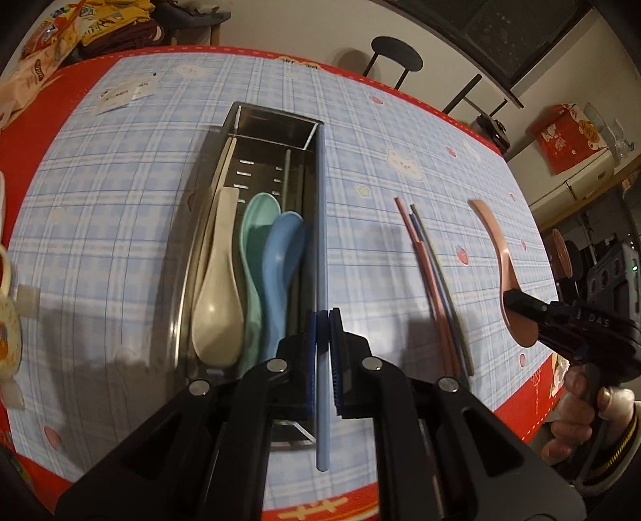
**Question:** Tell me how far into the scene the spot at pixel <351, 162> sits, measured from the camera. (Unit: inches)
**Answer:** Approximately 11.1 inches.

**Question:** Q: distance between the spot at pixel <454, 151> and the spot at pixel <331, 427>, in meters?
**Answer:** ~0.520 meters

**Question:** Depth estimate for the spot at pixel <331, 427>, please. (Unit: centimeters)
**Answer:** Estimated at 16.4 centimeters.

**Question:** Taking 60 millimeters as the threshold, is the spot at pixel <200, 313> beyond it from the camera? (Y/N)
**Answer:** Y

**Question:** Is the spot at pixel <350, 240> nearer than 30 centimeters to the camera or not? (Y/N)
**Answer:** Y

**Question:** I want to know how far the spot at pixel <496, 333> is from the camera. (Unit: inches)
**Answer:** I'd say 10.9 inches.

